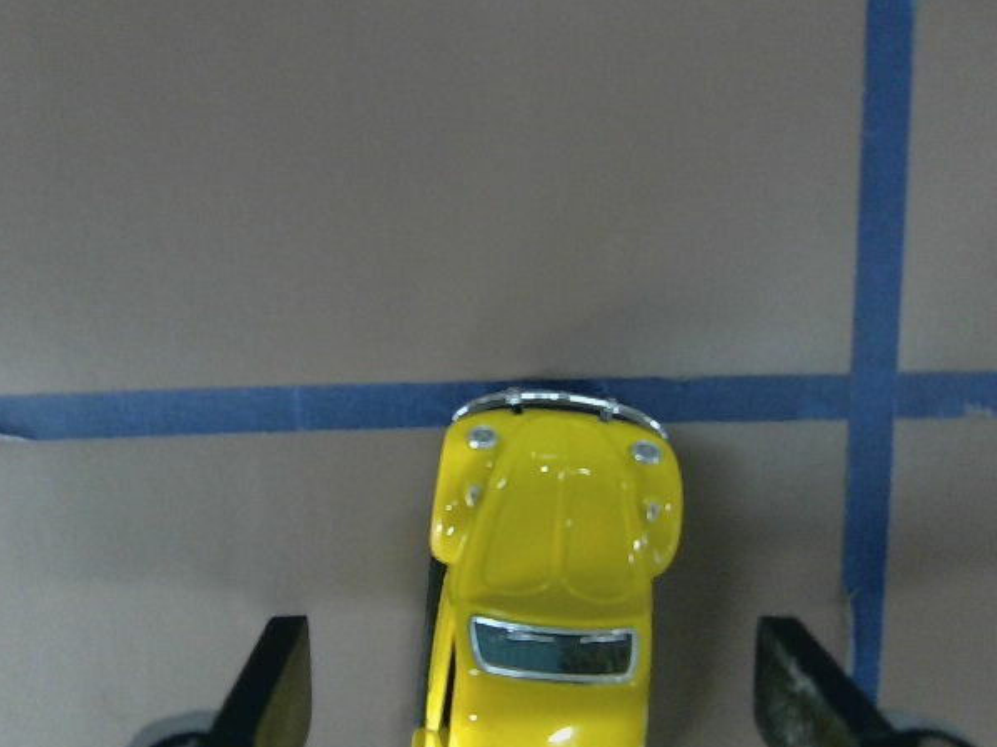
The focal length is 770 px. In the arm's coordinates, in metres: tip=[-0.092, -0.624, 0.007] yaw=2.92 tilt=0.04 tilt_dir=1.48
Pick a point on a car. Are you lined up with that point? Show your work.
Car: pixel (556, 584)
Going straight down, the gripper lands at: (527, 638)
Error right in the image ≈ 0.003 m
Error up in the image ≈ 0.024 m
Image right, in the arm's axes = (cos(yaw), sin(yaw)) = (cos(2.92), sin(2.92)) = (-0.976, 0.220)
Image up, in the arm's axes = (-sin(yaw), cos(yaw)) = (-0.220, -0.976)
Move = error right × image right + error up × image up = 0.003 × (-0.976, 0.220) + 0.024 × (-0.220, -0.976) = (-0.008, -0.023) m
Target = tip + move = (-0.092, -0.624) + (-0.008, -0.023) = (-0.100, -0.647) m
Length of the move = √((-0.008)² + (-0.023)²) = 0.024 m
Lined up (within 0.02 m)? 0.024 ≥ 0.02, so no
